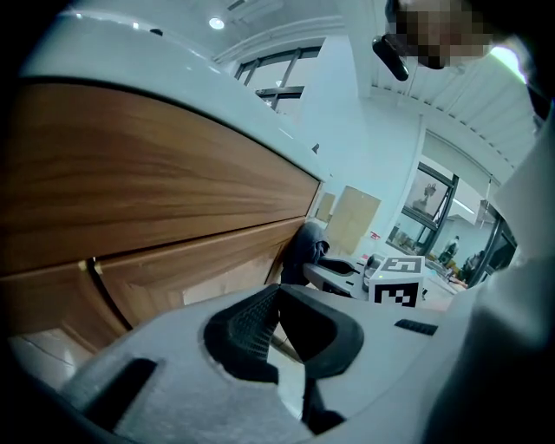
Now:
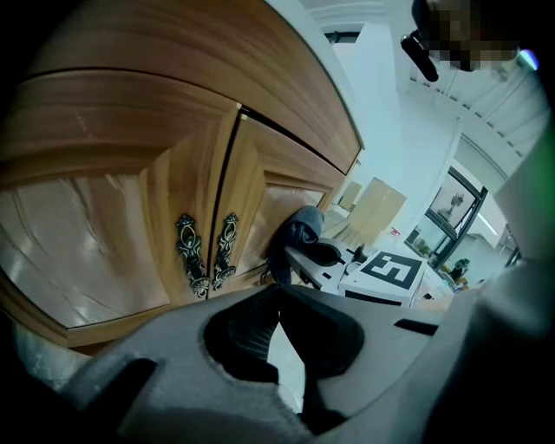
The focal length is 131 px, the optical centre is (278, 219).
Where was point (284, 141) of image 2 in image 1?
[174, 258]
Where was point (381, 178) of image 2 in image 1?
[353, 185]
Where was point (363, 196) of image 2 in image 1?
[338, 205]
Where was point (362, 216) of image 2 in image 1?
[340, 225]
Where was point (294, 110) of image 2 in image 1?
[165, 217]
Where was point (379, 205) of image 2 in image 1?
[355, 211]
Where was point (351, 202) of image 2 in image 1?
[328, 213]
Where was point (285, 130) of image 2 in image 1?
[167, 246]
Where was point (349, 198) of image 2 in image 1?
[325, 209]
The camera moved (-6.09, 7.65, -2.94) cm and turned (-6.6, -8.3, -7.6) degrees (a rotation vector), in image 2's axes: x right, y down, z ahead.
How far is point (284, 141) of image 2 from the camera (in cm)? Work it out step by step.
Match in image 1: (174, 258)
Lens distortion: too large to triangulate
Depth ≈ 10.6 cm
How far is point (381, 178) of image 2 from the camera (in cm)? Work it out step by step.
Match in image 1: (353, 185)
Lens distortion: too large to triangulate
Depth ≈ 172.9 cm
